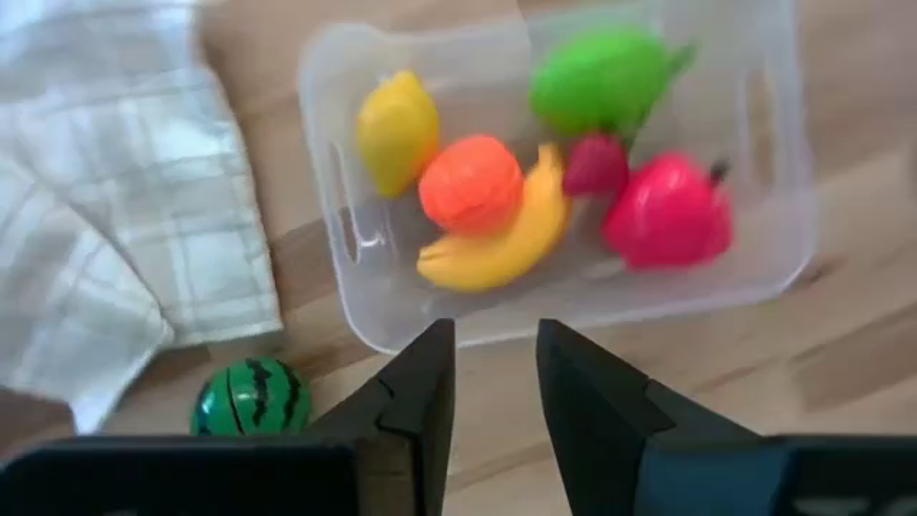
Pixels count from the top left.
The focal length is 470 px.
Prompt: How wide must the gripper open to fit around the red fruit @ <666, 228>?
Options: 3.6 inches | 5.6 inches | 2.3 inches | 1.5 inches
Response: 2.3 inches

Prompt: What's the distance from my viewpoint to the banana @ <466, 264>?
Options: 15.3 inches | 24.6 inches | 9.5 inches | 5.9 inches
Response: 9.5 inches

